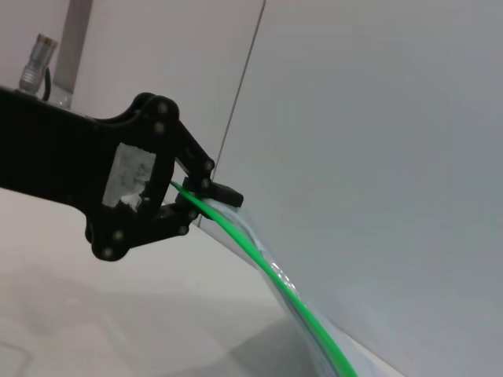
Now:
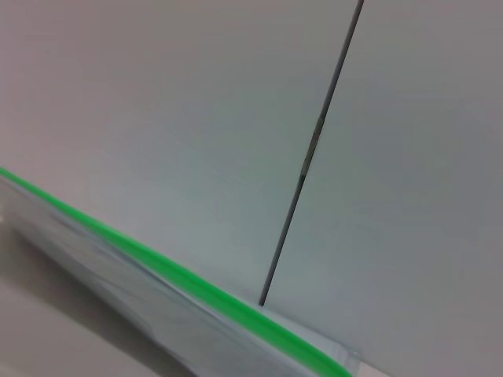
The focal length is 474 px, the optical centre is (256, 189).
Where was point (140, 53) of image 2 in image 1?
[403, 152]
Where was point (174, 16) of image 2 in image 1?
[449, 118]
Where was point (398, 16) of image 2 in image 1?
out of view
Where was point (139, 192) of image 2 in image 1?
[387, 296]
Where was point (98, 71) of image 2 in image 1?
[353, 167]
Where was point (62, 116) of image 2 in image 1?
[309, 206]
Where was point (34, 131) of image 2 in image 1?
[278, 217]
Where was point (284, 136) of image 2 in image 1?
out of view
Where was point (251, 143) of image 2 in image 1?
out of view
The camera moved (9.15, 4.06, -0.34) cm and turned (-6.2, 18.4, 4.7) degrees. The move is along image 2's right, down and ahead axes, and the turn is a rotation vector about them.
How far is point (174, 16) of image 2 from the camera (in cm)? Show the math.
Same point in image 1: (449, 118)
Lens distortion: small
Corrected for the turn = (449, 118) rotated by (6.2, -18.4, -4.7) degrees = (281, 62)
Shift in x = 281 - 174 = 107 px
Pixels from centre = 281 - 256 = 25 px
Depth = (focal length * move right - pixels from centre * move ahead) / shift = (474 * 9.15 - 25 * (-0.34)) / 107 = (4337.1 - (-8.5)) / 107 = 4345.6 / 107 = 40.6 cm
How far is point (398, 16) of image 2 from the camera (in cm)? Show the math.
Same point in image 1: out of view, so can't triangulate
Estimated depth: about 33.9 cm
